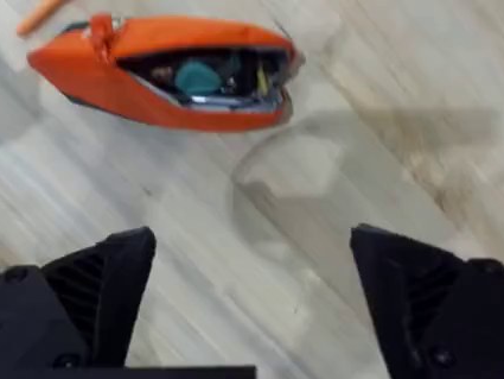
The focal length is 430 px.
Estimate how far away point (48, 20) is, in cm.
43.2
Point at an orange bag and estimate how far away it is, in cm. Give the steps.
Location: (114, 59)
Edge pixels: (28, 58), (285, 81)
Size in pixels = sqrt((285 - 28)^2 + (81 - 58)^2) = 258 px
Physical size ≈ 22.3 cm
Depth = focal length * physical size / size in pixels = 430 * 22.3 / 258 = 37.2 cm
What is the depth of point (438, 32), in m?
0.39
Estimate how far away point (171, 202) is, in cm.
45.7
